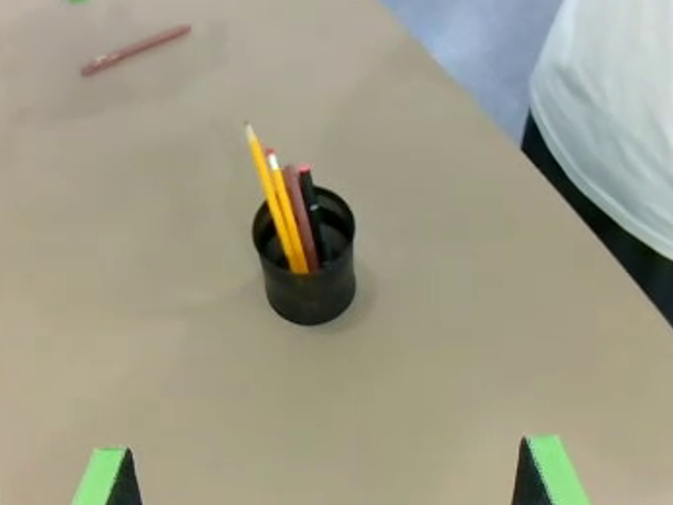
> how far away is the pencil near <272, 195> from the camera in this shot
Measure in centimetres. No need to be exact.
56 cm, roughly.
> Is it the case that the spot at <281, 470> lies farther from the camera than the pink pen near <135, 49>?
no
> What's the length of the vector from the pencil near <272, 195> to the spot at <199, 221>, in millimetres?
Looks like 143 mm.
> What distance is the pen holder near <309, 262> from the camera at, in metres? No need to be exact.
I'd estimate 0.59 m.
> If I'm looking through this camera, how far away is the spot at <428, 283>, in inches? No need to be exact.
It's roughly 25 in from the lens.
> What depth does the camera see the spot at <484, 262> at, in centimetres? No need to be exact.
It's about 65 cm away.
